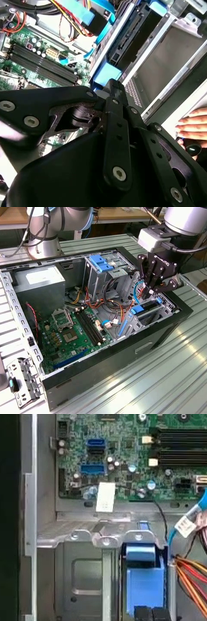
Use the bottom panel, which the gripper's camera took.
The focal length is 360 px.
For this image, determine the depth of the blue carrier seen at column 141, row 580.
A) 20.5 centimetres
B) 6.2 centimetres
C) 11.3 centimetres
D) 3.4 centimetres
A) 20.5 centimetres

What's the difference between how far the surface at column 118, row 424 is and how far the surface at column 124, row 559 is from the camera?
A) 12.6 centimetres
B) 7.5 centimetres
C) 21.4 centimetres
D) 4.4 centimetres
A) 12.6 centimetres

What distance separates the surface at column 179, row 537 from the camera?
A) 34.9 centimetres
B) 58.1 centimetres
A) 34.9 centimetres

